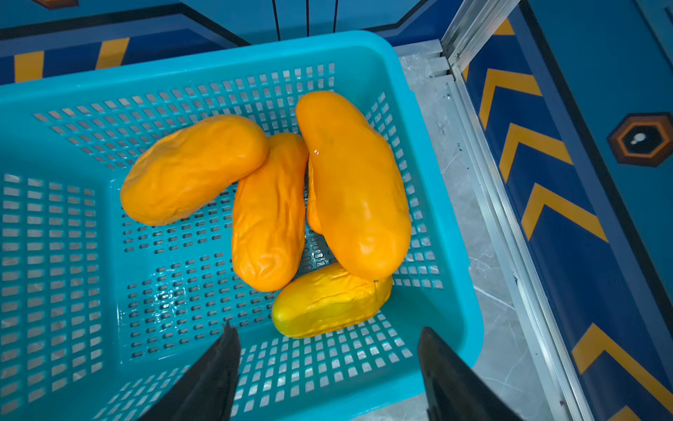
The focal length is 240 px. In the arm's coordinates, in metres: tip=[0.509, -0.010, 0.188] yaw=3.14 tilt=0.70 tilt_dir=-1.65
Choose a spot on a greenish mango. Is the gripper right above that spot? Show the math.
Greenish mango: pixel (331, 303)
Where the gripper would land: (322, 301)
Offset right in the picture ≈ 0.008 m
Offset up in the picture ≈ -0.001 m
Picture right, in the arm's axes = (cos(yaw), sin(yaw)) = (cos(3.14), sin(3.14)) = (-1.000, 0.002)
Picture up, in the arm's axes = (-sin(yaw), cos(yaw)) = (-0.002, -1.000)
Move = offset right × picture right + offset up × picture up = 0.008 × (-1.000, 0.002) + (-0.001) × (-0.002, -1.000) = (-0.008, 0.001) m
New position = tip + move = (0.509, -0.010) + (-0.008, 0.001) = (0.501, -0.009) m
Distance to move = √((-0.008)² + 0.001²) = 0.008 m
Lined up (within 0.02 m)? 0.008 < 0.02, so yes
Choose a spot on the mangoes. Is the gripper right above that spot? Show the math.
Mangoes: pixel (270, 212)
Where the gripper would land: (322, 301)
Offset right in the picture ≈ -0.047 m
Offset up in the picture ≈ 0.072 m
Picture right, in the arm's axes = (cos(yaw), sin(yaw)) = (cos(3.14), sin(3.14)) = (-1.000, 0.002)
Picture up, in the arm's axes = (-sin(yaw), cos(yaw)) = (-0.002, -1.000)
Move = offset right × picture right + offset up × picture up = -0.047 × (-1.000, 0.002) + 0.072 × (-0.002, -1.000) = (0.047, -0.072) m
New position = tip + move = (0.509, -0.010) + (0.047, -0.072) = (0.556, -0.082) m
Distance to move = √(0.047² + (-0.072)²) = 0.086 m
Lined up (within 0.02 m)? 0.086 ≥ 0.02, so no
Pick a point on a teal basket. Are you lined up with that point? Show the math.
Teal basket: pixel (66, 204)
Where the gripper would land: (322, 301)
Offset right in the picture ≈ -0.239 m
Offset up in the picture ≈ 0.079 m
Picture right, in the arm's axes = (cos(yaw), sin(yaw)) = (cos(3.14), sin(3.14)) = (-1.000, 0.002)
Picture up, in the arm's axes = (-sin(yaw), cos(yaw)) = (-0.002, -1.000)
Move = offset right × picture right + offset up × picture up = -0.239 × (-1.000, 0.002) + 0.079 × (-0.002, -1.000) = (0.239, -0.079) m
New position = tip + move = (0.509, -0.010) + (0.239, -0.079) = (0.748, -0.089) m
Distance to move = √(0.239² + (-0.079)²) = 0.252 m
Lined up (within 0.02 m)? 0.252 ≥ 0.02, so no
